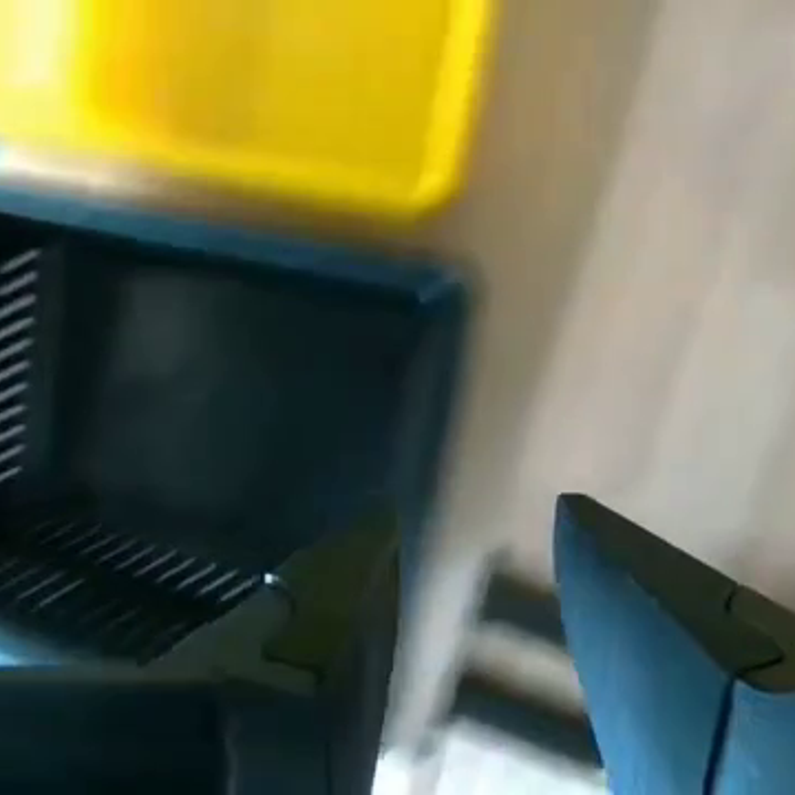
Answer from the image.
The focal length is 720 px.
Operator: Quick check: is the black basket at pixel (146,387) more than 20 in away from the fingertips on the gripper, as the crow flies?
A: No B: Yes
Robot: A: No
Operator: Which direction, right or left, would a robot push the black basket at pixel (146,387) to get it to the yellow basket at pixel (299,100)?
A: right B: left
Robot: A: right
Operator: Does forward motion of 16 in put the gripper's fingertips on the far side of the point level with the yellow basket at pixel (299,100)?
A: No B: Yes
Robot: B: Yes
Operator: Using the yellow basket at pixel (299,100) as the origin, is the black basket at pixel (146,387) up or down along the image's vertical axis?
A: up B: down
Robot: B: down
